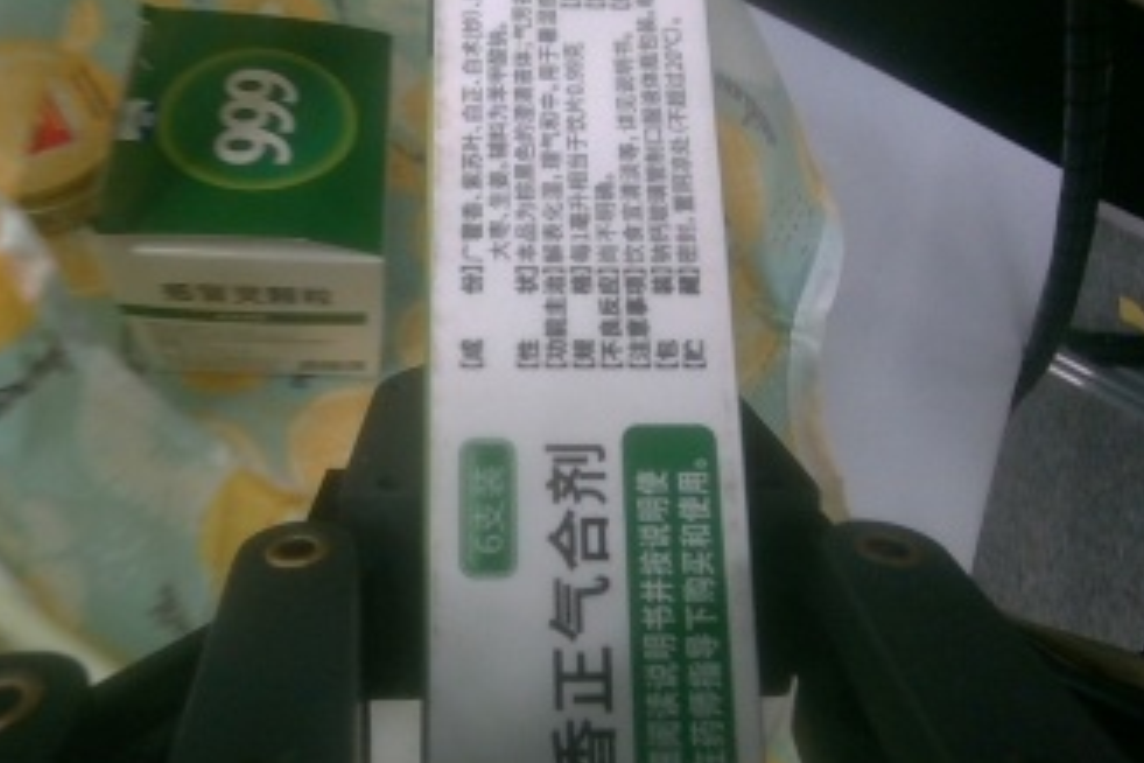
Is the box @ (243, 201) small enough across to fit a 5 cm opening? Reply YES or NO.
NO

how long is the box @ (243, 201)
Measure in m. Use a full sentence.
The object referred to as the box @ (243, 201) is roughly 0.109 m long.

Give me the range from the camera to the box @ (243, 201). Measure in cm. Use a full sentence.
The camera sees the box @ (243, 201) at a depth of 19.9 cm.

